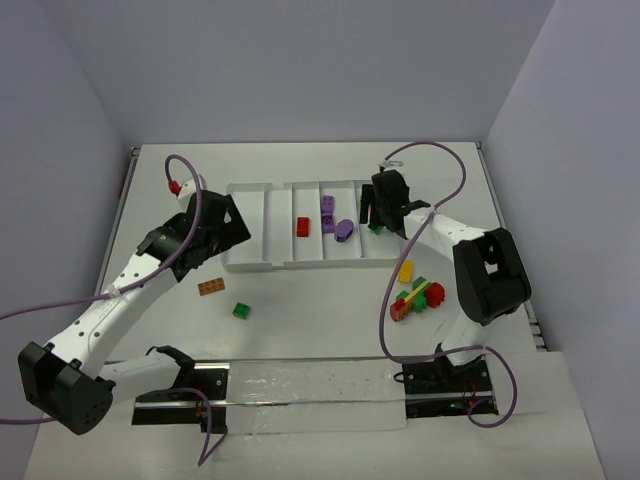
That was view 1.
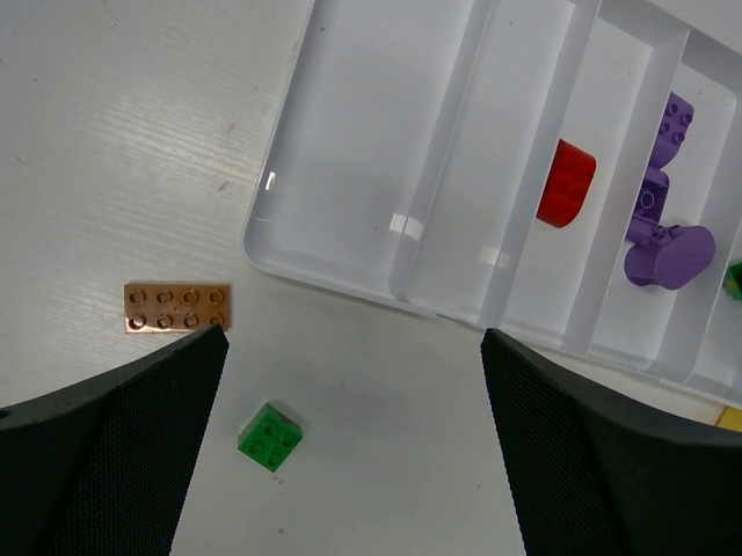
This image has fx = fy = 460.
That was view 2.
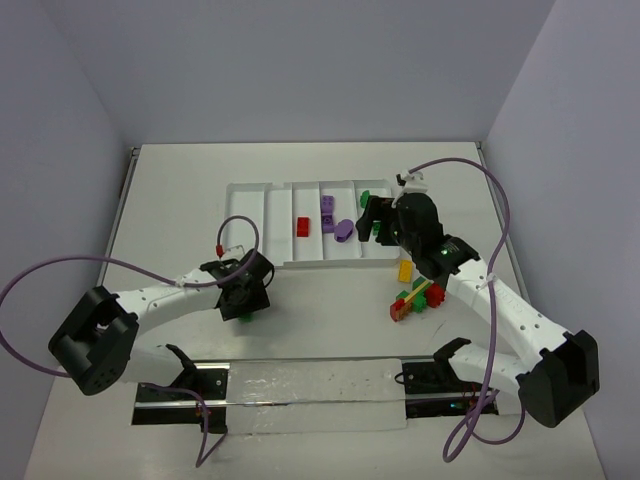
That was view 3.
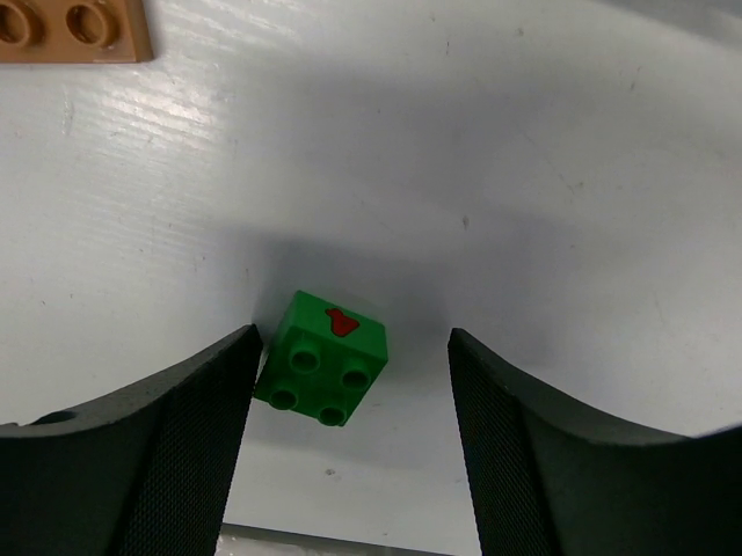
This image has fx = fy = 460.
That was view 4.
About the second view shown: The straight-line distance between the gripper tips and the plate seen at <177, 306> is 188 millimeters.
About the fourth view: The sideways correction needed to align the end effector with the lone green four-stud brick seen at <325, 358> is 7 millimeters left.
